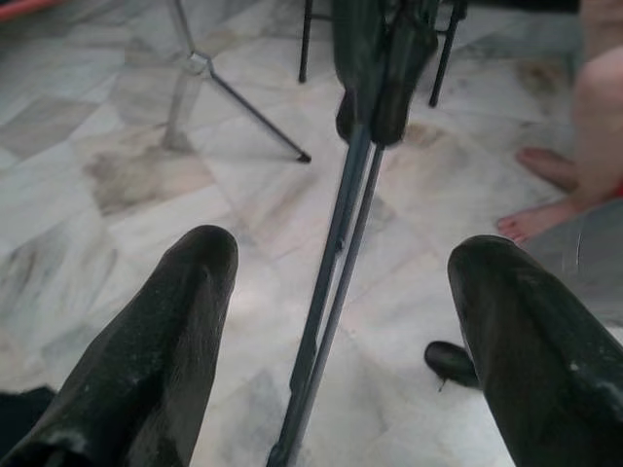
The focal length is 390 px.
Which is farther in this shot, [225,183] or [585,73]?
[225,183]

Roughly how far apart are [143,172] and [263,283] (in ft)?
1.582

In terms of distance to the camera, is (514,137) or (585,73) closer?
(585,73)

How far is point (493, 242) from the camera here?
0.097 meters

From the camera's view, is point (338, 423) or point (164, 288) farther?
point (338, 423)

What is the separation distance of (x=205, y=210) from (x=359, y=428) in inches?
23.83

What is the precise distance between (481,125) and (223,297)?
110.2cm

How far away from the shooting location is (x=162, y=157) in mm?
1077

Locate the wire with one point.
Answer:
(329,253)

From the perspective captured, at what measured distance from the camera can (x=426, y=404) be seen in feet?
2.351

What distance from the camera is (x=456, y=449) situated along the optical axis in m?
0.677

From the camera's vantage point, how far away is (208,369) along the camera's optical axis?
7.5 cm

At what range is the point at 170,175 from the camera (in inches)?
41.08

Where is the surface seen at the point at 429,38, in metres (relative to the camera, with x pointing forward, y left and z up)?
(0.182, -0.056, 0.093)

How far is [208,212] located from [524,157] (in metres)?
0.798

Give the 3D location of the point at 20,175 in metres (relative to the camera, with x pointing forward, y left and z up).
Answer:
(1.100, 0.822, 0.173)

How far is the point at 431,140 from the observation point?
1.019 metres

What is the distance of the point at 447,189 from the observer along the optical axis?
0.948 metres
